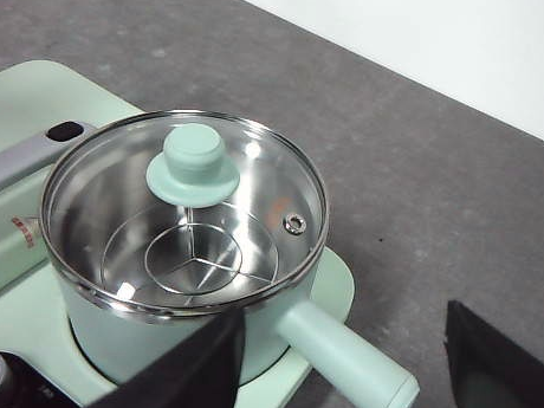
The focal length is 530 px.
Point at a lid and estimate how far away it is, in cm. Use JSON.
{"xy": [222, 227], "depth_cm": 33.5}
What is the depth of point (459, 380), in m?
0.11
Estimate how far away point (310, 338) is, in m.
0.29
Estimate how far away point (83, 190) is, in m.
0.32
